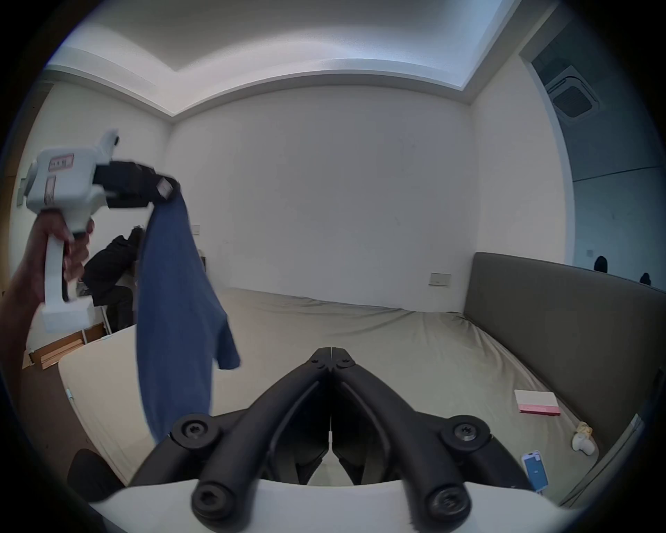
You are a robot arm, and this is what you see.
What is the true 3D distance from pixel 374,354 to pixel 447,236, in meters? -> Approx. 1.05 meters.
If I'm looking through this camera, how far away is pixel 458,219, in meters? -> Approx. 1.29 meters.
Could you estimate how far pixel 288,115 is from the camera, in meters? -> Approx. 1.33 meters.
